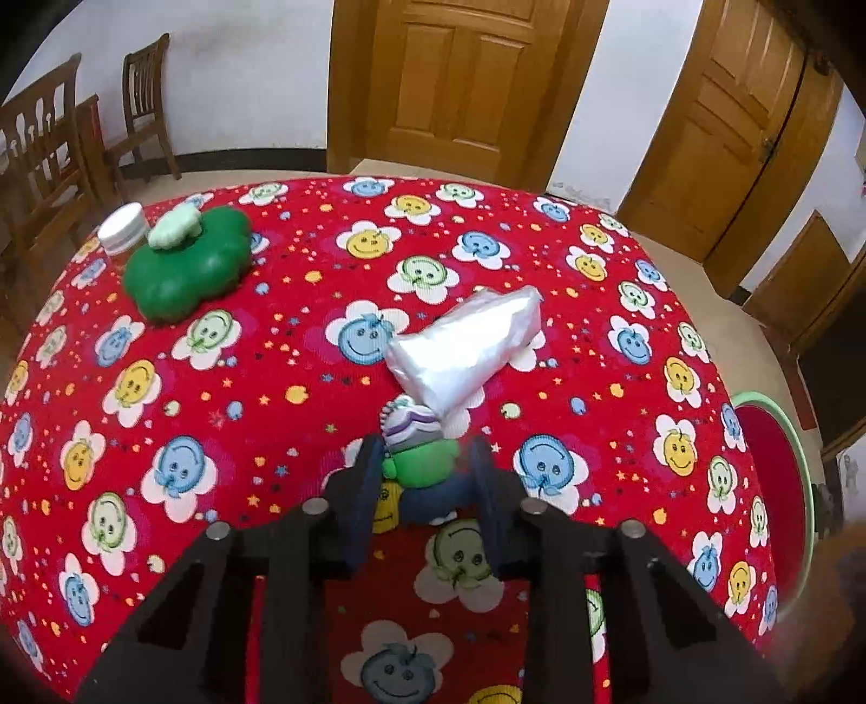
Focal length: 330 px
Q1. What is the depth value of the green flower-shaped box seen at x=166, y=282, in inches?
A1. 5.4 inches

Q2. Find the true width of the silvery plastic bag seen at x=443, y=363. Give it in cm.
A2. 3.2 centimetres

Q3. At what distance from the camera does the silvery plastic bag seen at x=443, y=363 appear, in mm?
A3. 126 millimetres

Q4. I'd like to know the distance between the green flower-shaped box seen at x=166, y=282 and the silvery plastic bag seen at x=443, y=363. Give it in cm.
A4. 15.5 centimetres

